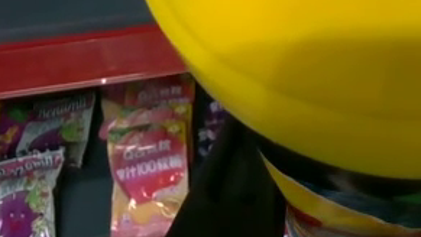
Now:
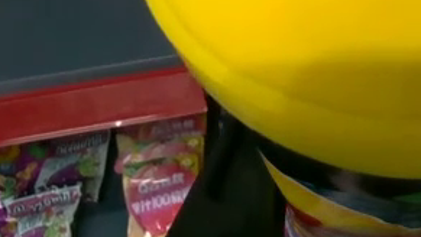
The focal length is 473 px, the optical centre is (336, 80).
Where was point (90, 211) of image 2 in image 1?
[73, 177]
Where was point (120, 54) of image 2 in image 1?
[102, 7]
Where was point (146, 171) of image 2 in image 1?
[132, 137]
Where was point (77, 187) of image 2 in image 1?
[60, 151]
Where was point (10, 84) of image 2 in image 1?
out of view
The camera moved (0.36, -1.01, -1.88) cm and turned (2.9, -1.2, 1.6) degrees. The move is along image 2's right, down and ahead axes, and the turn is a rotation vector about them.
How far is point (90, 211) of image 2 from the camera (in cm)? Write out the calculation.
In image 1: (73, 177)
Lens distortion: small
With the camera's turn undone = (73, 177) rotated by (-2.9, 1.2, -1.6) degrees = (86, 208)
Shift in x = 86 - 90 = -4 px, too small to triangulate
Depth by eye ~ 69.9 cm
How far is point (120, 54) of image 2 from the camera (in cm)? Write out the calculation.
In image 1: (102, 7)
Lens distortion: small
With the camera's turn undone = (102, 7) rotated by (-2.9, 1.2, -1.6) degrees = (114, 38)
Shift in y = 38 - 54 = -16 px
Pixels from centre = 38 - 80 = -42 px
Depth = (focal length * move down - pixels from centre * move ahead) / shift = (473 * (-1.01) - (-42) * (-1.88)) / (-16) = (-477.73 - 78.96) / (-16) = -556.69 / (-16) = 34.8 cm
